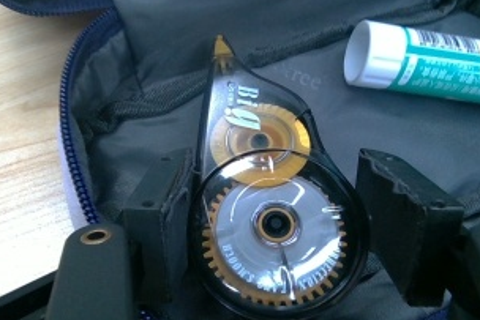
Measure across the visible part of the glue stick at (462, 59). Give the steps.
Real size ≈ 2.4 cm
Endpoints: (457, 99), (466, 36)
Size in pixels = sqrt((466 - 457)^2 + (99 - 36)^2) = 64 px
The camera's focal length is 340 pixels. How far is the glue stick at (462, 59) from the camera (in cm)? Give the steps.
Depth = focal length * real size / size in pixels = 340 * 2.4 / 64 = 12.8 cm
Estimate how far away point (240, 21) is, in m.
0.133
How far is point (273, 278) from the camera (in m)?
0.084
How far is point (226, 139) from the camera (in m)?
0.097
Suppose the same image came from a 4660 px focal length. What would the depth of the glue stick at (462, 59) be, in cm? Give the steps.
Depth = focal length * real size / size in pixels = 4660 * 2.4 / 64 = 174.8 cm
